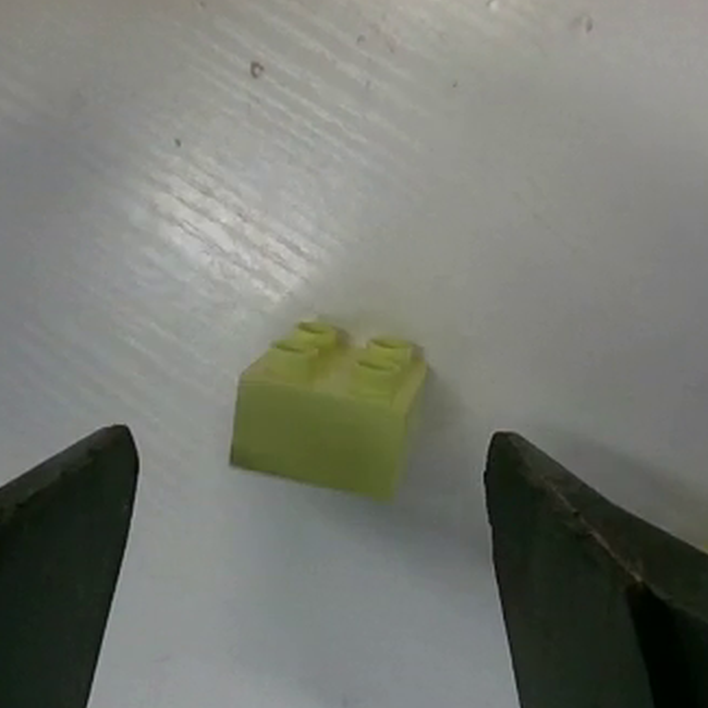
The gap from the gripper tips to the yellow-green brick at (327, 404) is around one centimetre.
